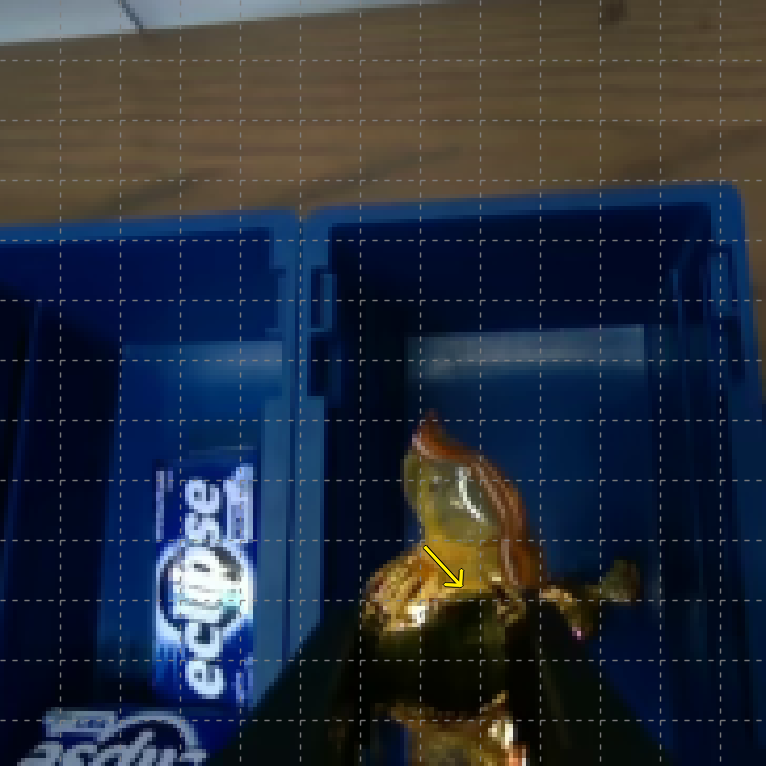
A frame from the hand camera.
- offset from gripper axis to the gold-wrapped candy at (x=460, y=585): 0 mm to the right; 2 mm up.
